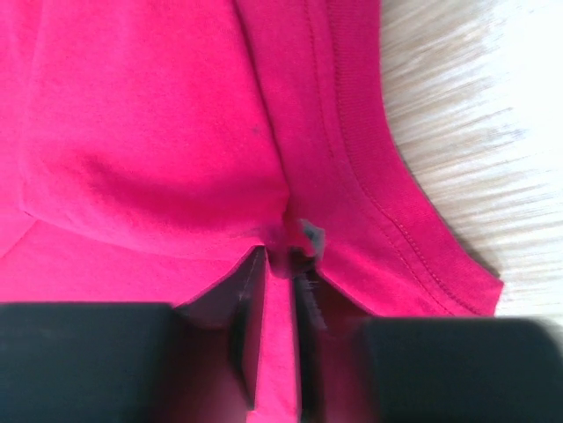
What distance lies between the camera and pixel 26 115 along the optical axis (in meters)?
0.15

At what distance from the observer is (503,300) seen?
143mm

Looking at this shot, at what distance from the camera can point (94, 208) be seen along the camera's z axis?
16.4cm

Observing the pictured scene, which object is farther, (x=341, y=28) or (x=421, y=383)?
(x=341, y=28)

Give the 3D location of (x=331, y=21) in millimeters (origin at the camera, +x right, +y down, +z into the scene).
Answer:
(15, -59, 106)

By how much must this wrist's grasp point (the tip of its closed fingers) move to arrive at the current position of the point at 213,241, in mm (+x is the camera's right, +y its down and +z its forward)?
(-29, -4, 10)

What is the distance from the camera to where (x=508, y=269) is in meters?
0.13

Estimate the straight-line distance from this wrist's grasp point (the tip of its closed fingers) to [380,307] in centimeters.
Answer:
5.7

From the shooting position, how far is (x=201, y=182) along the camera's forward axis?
15.1 centimetres

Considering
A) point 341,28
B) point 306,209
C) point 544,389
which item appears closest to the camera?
point 544,389

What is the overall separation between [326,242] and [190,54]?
0.09 m

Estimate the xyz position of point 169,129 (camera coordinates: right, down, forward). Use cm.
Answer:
(-4.7, -3.3, 14.1)

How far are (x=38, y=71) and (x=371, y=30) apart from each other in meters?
0.13

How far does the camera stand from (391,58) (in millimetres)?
108

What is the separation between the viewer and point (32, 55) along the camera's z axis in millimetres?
142

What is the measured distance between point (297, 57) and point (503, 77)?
0.208ft

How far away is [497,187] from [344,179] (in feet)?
0.17

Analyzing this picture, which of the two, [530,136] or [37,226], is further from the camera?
[37,226]

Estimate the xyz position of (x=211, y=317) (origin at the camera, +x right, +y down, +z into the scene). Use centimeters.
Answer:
(-1.5, 2.3, 7.3)

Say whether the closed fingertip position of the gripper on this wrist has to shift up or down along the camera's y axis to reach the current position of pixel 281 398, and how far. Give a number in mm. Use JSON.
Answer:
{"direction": "down", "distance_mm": 114}

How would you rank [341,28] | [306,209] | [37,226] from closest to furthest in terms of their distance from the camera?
[341,28] → [306,209] → [37,226]

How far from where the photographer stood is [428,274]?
5.53 inches

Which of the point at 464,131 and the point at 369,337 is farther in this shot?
the point at 464,131

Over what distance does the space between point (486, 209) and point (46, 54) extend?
180mm

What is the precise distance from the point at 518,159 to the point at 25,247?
0.29 meters

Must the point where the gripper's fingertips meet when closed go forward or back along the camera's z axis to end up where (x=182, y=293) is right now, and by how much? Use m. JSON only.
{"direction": "forward", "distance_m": 0.069}

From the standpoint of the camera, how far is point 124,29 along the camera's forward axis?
0.398 feet
